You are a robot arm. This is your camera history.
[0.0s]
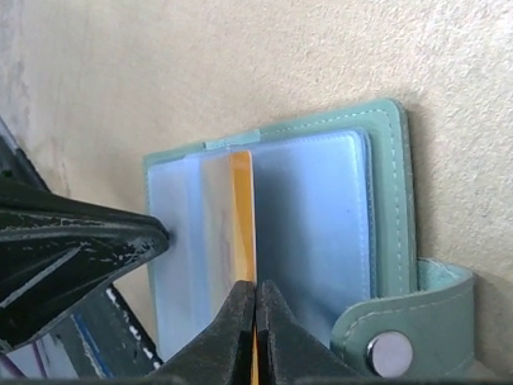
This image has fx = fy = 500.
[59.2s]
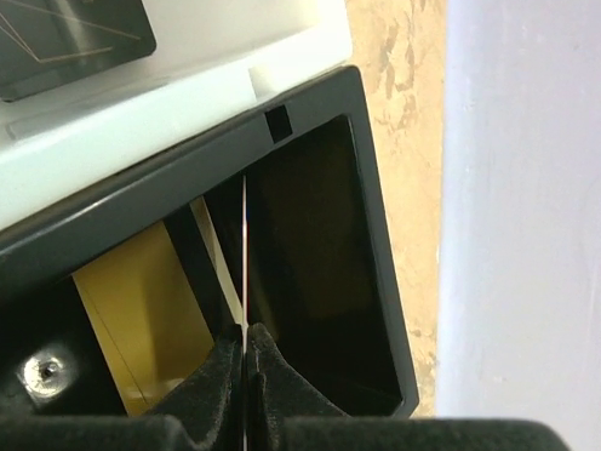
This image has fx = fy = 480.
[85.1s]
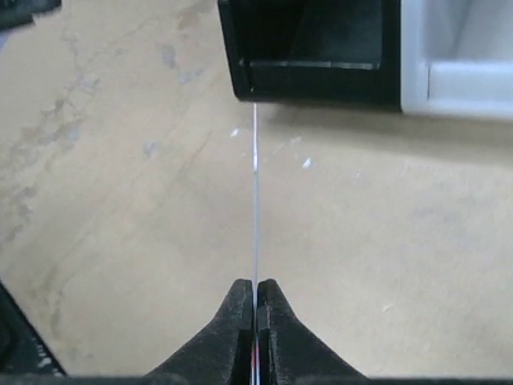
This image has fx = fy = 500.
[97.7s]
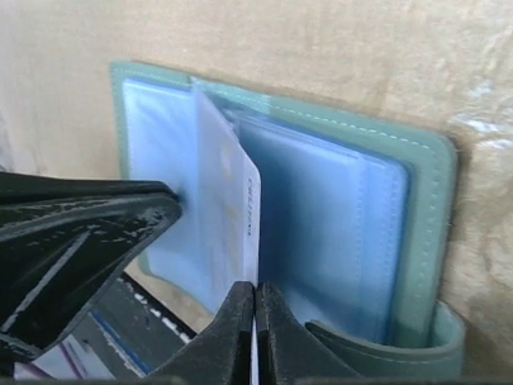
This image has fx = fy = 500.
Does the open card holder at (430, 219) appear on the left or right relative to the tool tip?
right
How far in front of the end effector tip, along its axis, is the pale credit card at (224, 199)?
~3.2 centimetres
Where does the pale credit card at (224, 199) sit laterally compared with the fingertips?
1.0 centimetres to the left
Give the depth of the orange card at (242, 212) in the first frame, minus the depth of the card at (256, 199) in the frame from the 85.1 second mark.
-18.2 centimetres
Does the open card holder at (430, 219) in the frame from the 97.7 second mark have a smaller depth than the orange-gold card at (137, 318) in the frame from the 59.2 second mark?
yes
